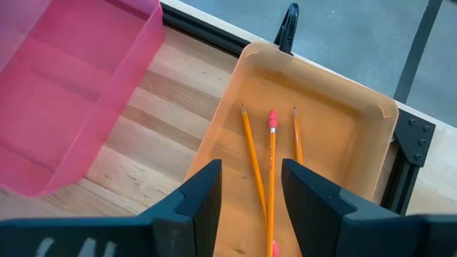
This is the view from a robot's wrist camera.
What is the separation between the fingertips and the orange bin located at (335, 107)?
250 millimetres
